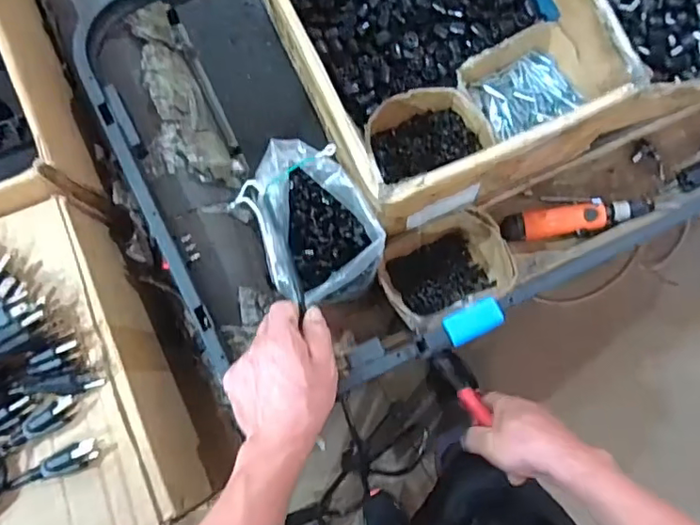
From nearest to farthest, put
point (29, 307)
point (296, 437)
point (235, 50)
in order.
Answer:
1. point (296, 437)
2. point (29, 307)
3. point (235, 50)

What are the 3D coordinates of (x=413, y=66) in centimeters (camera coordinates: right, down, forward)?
(9.0, -27.4, 80.8)

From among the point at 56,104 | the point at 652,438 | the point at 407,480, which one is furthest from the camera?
the point at 652,438

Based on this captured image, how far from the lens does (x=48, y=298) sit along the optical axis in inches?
21.74

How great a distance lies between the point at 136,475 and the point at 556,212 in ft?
2.012

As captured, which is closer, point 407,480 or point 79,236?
point 79,236

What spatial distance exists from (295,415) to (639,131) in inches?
25.98

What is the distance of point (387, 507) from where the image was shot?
130.4 cm

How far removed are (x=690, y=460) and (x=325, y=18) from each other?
1.490m

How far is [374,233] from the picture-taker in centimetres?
64.9

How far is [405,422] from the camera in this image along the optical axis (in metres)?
1.343

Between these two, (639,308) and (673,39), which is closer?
(673,39)

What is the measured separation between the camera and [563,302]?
5.011 feet

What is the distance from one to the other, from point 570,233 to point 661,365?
91.9 cm

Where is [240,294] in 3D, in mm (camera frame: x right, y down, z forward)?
(-114, 35, 596)

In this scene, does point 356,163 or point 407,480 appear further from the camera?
point 407,480

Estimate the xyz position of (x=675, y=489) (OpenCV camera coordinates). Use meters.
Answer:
(0.934, 0.653, 1.533)

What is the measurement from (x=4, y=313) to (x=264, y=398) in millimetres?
246

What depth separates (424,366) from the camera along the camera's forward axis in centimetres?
135.1

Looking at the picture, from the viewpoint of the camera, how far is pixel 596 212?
2.550 feet

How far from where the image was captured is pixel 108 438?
52.7 cm

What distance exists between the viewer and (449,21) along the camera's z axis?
81.5cm

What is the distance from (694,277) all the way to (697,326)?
0.462ft
